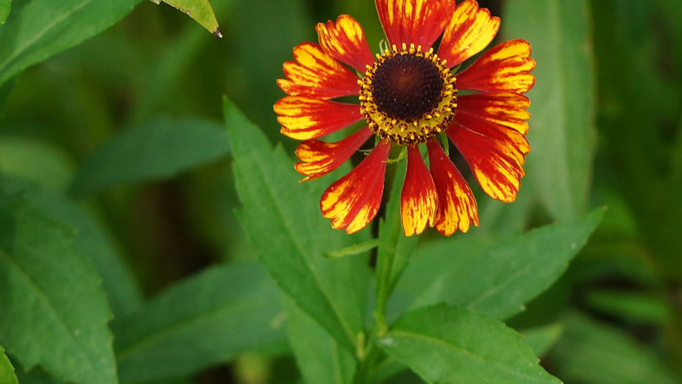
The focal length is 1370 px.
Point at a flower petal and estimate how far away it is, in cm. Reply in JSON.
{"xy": [450, 194], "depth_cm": 26.4}
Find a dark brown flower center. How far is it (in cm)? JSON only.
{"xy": [407, 86], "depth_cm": 26.4}
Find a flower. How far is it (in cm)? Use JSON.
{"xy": [409, 108], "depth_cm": 26.4}
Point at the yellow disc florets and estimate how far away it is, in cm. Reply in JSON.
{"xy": [408, 95], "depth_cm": 26.4}
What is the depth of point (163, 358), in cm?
35.8
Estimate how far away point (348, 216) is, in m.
0.263
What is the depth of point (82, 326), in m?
0.303
